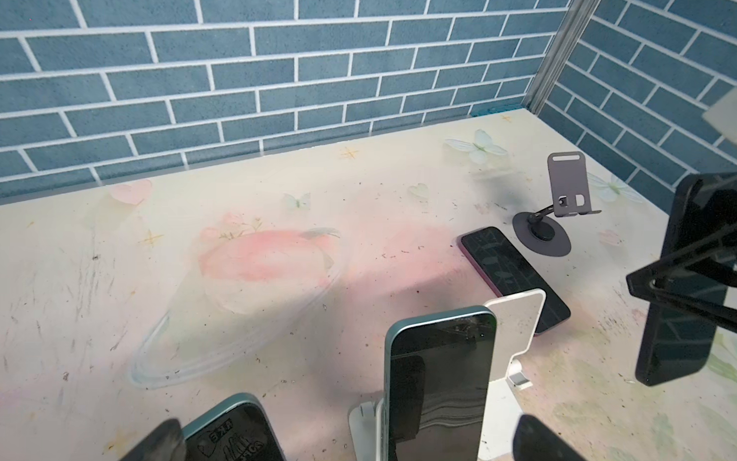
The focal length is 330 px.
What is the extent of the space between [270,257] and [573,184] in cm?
41.1

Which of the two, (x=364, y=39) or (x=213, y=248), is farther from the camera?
(x=364, y=39)

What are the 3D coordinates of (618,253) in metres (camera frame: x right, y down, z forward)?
(0.373, 0.033, 0.529)

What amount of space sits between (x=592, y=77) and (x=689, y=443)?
613mm

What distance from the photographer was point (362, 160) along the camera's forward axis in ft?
1.897

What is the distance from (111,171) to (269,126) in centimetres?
24.7

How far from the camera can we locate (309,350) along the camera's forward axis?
351mm

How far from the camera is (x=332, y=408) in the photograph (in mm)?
318

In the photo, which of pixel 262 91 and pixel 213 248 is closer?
pixel 213 248

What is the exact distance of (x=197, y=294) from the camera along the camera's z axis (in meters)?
0.370

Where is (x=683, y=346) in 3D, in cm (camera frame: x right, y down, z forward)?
(22.2, 7.7, 25.1)

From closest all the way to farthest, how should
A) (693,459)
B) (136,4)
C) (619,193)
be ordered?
(693,459) < (136,4) < (619,193)

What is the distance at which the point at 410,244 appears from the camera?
0.470 meters

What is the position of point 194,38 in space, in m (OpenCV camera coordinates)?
(-0.226, -0.230, 0.420)

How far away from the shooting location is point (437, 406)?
21.5cm

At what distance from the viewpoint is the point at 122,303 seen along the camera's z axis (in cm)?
34.9

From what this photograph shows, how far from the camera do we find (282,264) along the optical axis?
0.415m

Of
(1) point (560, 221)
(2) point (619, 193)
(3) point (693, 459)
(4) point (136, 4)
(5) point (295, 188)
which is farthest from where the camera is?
(2) point (619, 193)

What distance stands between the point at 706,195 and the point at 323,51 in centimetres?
46.6

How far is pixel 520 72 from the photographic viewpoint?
74.8cm

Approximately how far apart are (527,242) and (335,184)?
30.0 cm

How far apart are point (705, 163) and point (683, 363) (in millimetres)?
505
